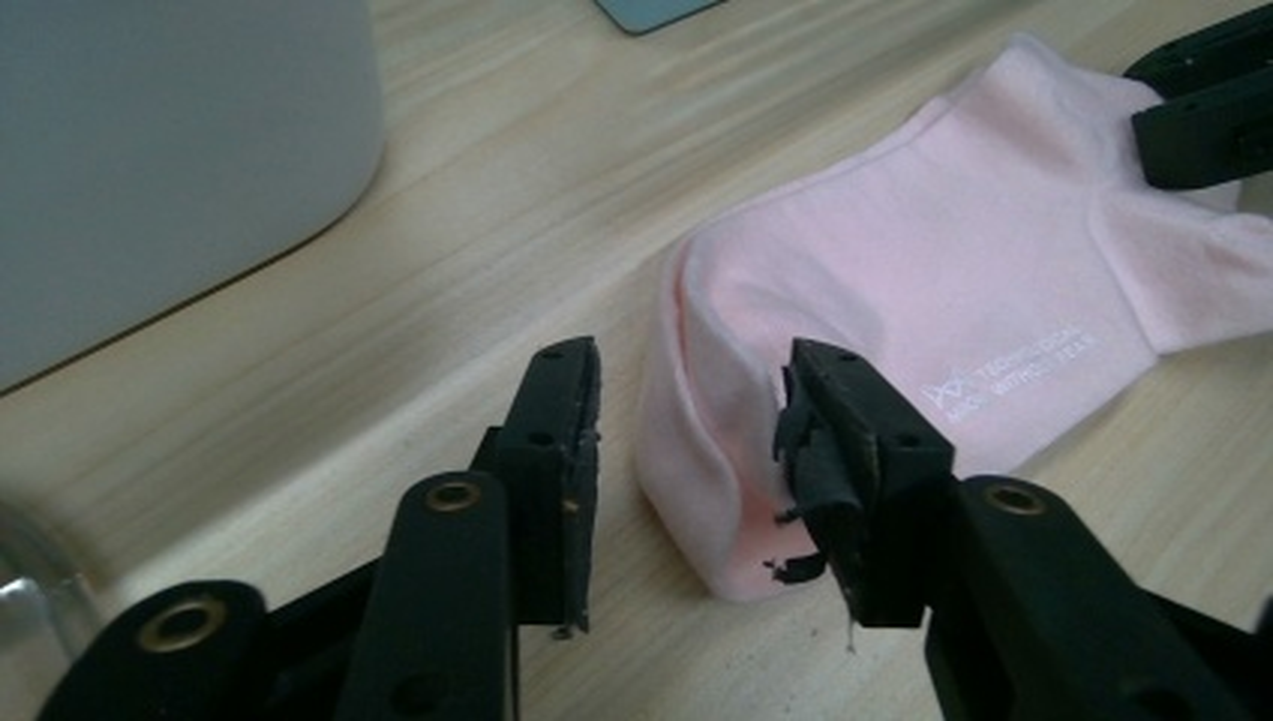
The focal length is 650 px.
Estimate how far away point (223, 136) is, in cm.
10.0
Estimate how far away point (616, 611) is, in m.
0.124
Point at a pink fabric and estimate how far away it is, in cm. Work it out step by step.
Position in the image: (983, 256)
Opposite edges: (850, 160), (1015, 463)
Apparent size = sqrt((1015 - 850)^2 + (463 - 160)^2) = 345 px
Physical size: about 8.4 cm
Distance from the camera = focal length * physical size / apparent size = 650 * 8.4 / 345 = 15.8 cm
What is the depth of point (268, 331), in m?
0.131
